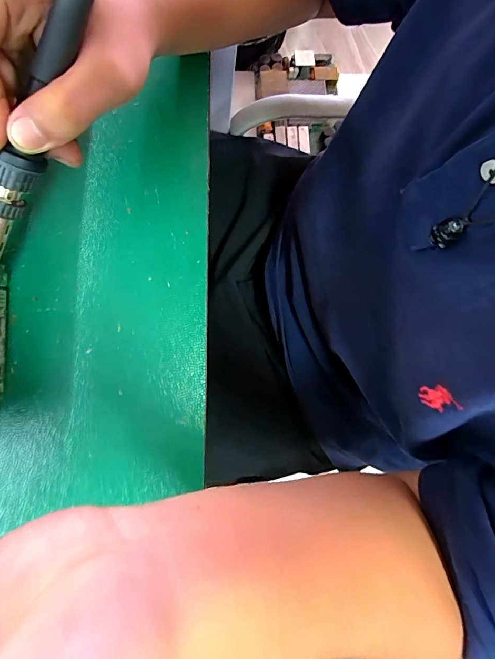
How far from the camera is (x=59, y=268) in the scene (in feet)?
0.728

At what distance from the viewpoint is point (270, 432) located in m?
0.450

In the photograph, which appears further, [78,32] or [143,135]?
[143,135]

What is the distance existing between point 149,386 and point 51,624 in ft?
0.479

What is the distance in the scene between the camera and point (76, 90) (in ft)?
0.394

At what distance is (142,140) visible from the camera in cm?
22.8

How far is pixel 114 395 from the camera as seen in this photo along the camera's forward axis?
225mm

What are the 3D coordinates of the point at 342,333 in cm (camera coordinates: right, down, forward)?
(7.6, -0.3, 31.3)

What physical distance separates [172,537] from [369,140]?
0.265 meters

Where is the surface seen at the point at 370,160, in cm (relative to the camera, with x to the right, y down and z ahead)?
(8.9, -12.8, 24.9)

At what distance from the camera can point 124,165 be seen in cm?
22.6

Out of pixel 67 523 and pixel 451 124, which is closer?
pixel 67 523

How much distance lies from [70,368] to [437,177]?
246mm

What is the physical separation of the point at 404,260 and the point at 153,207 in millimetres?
169

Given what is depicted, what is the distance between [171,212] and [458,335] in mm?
184

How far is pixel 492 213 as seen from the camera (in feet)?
0.560

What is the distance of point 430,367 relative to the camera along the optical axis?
22.2 cm

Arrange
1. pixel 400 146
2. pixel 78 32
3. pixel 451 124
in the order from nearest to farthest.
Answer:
pixel 78 32 < pixel 451 124 < pixel 400 146

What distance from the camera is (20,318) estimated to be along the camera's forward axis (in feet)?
0.717

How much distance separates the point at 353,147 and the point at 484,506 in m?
0.239

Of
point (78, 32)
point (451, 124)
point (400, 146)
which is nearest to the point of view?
point (78, 32)

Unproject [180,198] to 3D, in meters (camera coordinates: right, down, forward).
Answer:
(-0.049, -0.095, 0.232)
